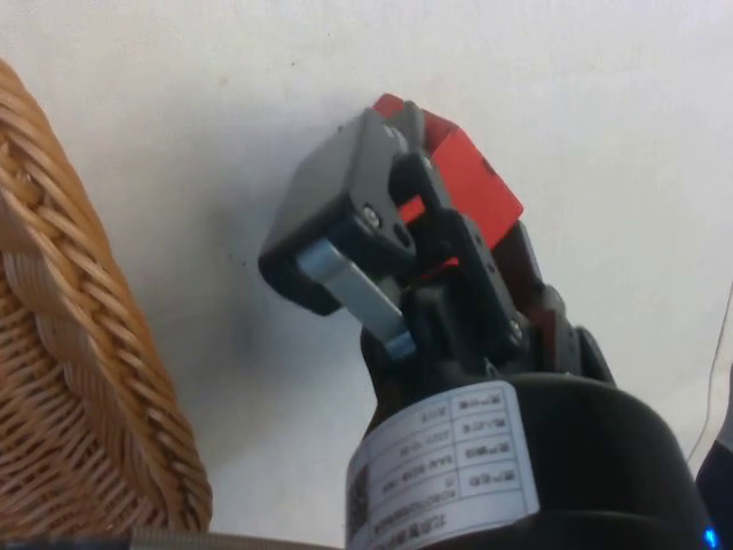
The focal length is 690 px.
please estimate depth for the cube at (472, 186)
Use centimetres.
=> Somewhere near 23.7 centimetres.
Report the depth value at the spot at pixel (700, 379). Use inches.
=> 17.8 inches.
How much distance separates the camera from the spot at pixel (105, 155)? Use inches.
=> That's 9.0 inches.
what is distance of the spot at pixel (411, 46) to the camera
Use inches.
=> Close to 10.2 inches.
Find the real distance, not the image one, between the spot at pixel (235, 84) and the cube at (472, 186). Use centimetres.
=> The distance is about 8.7 centimetres.
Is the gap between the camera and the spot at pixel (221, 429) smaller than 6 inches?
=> no
